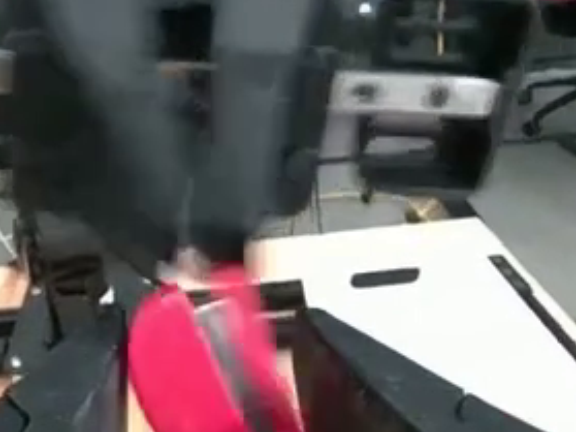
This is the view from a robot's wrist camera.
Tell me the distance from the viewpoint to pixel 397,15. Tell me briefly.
Estimated at 0.177 metres.
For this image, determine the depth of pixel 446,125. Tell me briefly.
Approximately 0.194 metres.
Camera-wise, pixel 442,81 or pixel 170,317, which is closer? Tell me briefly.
It's pixel 170,317.
